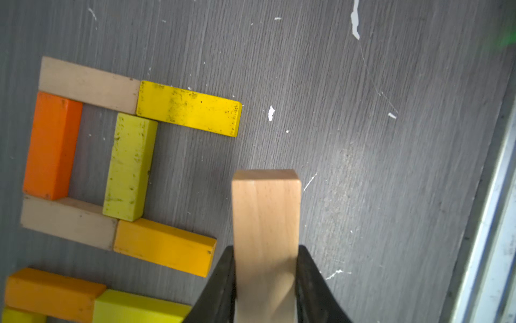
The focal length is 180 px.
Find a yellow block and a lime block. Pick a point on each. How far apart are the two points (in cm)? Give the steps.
Yellow block: at (188, 108), depth ≈ 16.0 cm
Lime block: at (130, 168), depth ≈ 16.2 cm
Offset in the image plane ≈ 7.3 cm
Depth offset = 16.2 − 16.0 = 0.2 cm
Straight-line distance = √(offset in the image plane² + depth offset²) = √(7.3² + 0.2²) = 7.3 cm
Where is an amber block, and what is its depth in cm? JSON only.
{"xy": [164, 247], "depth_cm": 16.6}
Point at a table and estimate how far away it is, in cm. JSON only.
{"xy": [377, 168], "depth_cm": 17.3}
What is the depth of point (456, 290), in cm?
18.0
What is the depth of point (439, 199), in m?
0.174
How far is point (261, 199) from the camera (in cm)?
7.3
